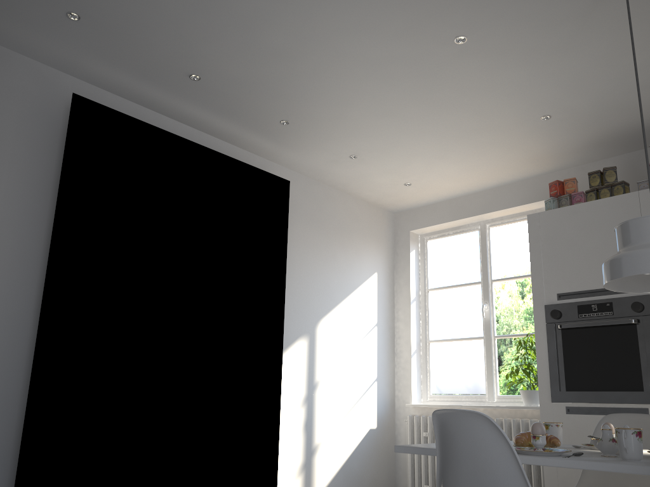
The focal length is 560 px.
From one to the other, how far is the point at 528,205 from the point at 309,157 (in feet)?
5.80

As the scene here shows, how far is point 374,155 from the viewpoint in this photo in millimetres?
4075

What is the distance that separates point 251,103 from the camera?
341cm

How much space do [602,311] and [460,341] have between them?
154 cm

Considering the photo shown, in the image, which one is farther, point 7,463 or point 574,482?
point 574,482

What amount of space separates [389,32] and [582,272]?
191 cm

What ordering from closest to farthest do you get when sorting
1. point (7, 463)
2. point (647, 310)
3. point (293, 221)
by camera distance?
point (7, 463)
point (647, 310)
point (293, 221)

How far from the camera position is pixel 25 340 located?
279 cm

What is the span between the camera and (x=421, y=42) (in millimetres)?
2803

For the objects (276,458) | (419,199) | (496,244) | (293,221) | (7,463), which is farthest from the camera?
(496,244)

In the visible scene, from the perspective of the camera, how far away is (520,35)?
274 cm

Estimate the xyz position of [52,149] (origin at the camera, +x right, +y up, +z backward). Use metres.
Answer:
(-1.47, 0.63, -3.03)

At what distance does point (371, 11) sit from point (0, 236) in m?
2.10

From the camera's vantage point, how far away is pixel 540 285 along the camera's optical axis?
3668 millimetres

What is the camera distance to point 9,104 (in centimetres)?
290

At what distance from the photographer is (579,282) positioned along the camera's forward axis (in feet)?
11.5

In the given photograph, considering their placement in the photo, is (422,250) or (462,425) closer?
(462,425)

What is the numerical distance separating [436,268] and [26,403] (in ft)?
11.5

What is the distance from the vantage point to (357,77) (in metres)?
3.11

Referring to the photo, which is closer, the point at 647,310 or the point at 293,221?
the point at 647,310

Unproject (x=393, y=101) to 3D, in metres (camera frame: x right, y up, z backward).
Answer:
(0.41, 0.98, -3.36)

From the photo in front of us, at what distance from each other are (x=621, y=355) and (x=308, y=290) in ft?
7.05

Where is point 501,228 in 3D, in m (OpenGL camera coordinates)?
(3.83, 0.80, -12.22)
